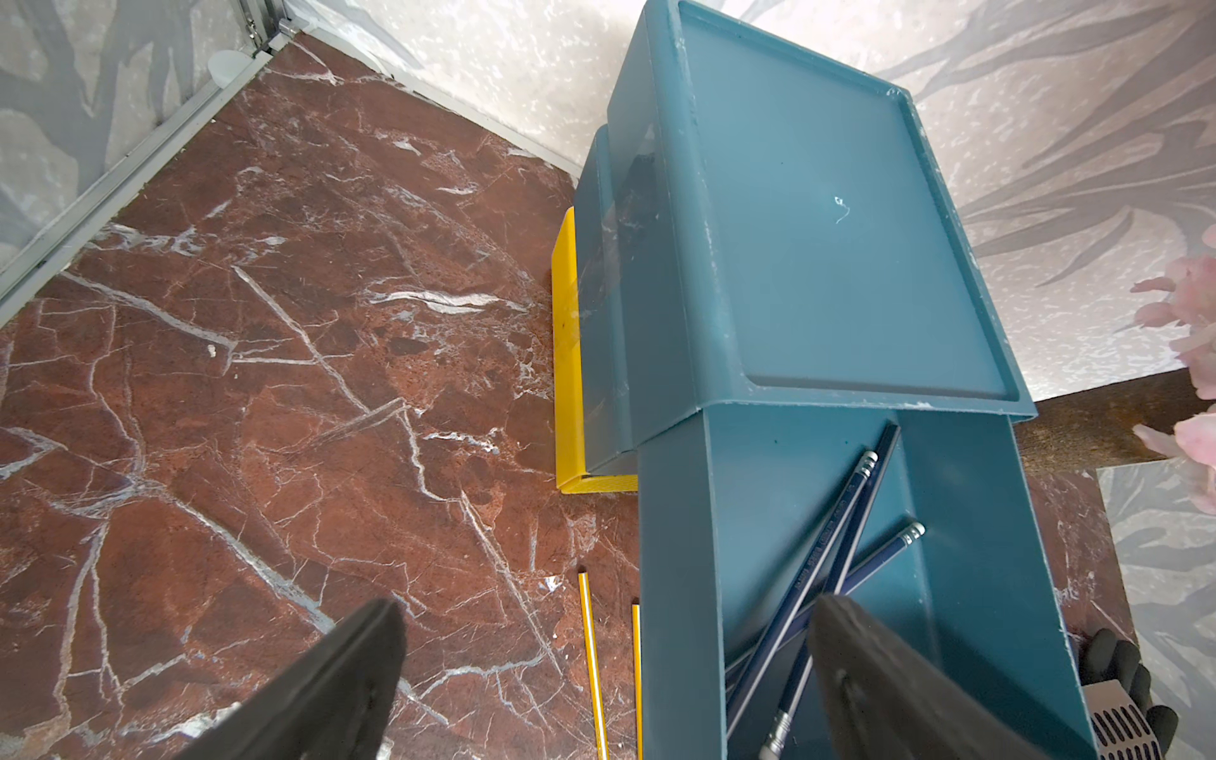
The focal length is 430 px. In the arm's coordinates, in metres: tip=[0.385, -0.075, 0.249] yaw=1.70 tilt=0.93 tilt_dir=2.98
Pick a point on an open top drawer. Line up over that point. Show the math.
Open top drawer: at (677, 559)
Where the gripper would land: (484, 588)
Gap right in the picture: about 0.049 m
Gap up in the picture: about 0.014 m
Picture right, in the arm's axes = (cos(yaw), sin(yaw)) = (cos(1.70), sin(1.70)) = (-0.129, 0.992)
Picture up, in the arm's axes = (-sin(yaw), cos(yaw)) = (-0.992, -0.129)
Move = gap right * picture right + gap up * picture up = 0.049 * (-0.129, 0.992) + 0.014 * (-0.992, -0.129) = (-0.020, 0.047) m
Goal = tip + move = (0.385, -0.075) + (-0.020, 0.047) = (0.365, -0.028) m
Length of the move = sqrt((-0.020)^2 + 0.047^2) = 0.051 m
Lined up before moving (within 0.02 m)? 0.051 >= 0.02, so no
